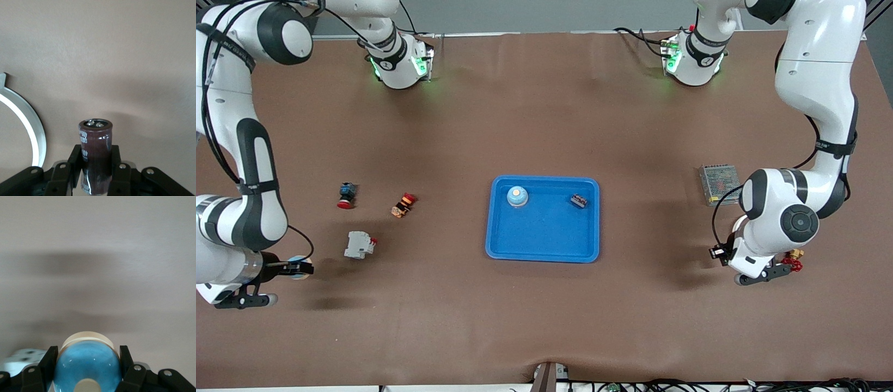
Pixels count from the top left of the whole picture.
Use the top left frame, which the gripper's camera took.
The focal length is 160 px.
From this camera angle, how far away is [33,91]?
21.1 cm

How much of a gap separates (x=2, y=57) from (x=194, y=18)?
23.9 centimetres

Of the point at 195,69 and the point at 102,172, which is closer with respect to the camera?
the point at 102,172

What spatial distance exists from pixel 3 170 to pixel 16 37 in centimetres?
18.9

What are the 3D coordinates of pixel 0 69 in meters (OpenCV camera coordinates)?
(-0.126, -0.037, 0.212)

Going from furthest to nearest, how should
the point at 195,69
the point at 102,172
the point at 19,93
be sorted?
the point at 19,93
the point at 195,69
the point at 102,172

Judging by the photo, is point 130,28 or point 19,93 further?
point 19,93

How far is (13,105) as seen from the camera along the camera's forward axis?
191 millimetres

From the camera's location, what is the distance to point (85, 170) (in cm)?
13.4

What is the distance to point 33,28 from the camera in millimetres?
199

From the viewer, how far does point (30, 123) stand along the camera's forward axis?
7.63 inches

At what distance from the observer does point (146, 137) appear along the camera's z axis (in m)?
0.203

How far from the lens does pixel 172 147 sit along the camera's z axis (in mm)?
200

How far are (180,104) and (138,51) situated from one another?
0.084 metres

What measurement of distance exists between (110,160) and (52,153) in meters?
0.115

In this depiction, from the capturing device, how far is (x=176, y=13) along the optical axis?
177 mm

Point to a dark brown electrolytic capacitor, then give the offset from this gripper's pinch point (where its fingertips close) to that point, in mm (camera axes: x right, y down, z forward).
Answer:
(95, 142), offset (0, -28, -38)

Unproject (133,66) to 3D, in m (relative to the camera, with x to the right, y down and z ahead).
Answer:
(0.043, -0.038, 0.191)
